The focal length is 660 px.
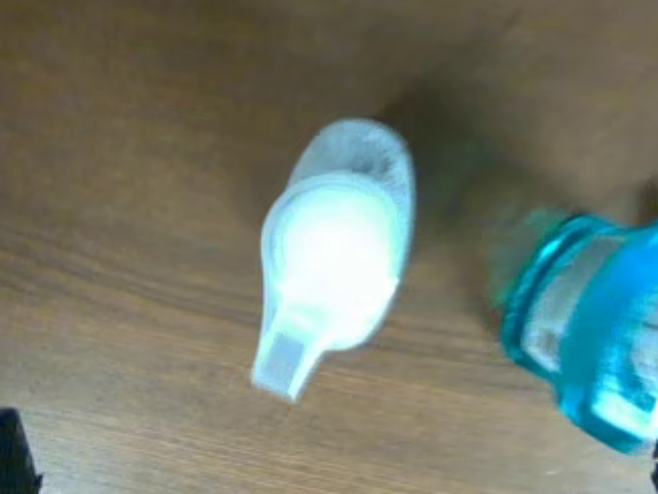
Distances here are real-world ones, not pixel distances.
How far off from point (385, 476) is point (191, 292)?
13.4cm

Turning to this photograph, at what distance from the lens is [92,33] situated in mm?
334

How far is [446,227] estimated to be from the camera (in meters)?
0.32

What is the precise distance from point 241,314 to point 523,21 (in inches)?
7.98

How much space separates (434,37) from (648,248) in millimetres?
163

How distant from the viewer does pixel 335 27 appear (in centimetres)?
32.4

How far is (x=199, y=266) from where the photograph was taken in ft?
1.10

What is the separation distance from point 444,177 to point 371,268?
0.13 metres

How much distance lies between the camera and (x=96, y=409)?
0.34 meters

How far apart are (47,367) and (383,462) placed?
0.581ft

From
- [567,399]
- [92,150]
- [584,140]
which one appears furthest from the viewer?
[92,150]

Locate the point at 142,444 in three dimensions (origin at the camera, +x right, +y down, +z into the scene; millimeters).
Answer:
(-94, 100, 342)

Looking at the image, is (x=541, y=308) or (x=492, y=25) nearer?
(x=541, y=308)

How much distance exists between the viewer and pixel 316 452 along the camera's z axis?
1.100ft

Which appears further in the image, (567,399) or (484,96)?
(484,96)

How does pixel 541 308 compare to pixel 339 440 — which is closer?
pixel 541 308

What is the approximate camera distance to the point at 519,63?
1.041 ft

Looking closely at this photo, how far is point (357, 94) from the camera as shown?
32.4cm

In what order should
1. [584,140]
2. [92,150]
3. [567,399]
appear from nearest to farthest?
[567,399] → [584,140] → [92,150]

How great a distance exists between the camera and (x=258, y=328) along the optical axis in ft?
1.10

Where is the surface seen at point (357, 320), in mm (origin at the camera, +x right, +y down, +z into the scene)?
(10, 25, 223)

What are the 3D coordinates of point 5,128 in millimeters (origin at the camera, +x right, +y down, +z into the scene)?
(-166, -61, 340)

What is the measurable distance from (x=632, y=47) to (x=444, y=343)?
0.569 ft
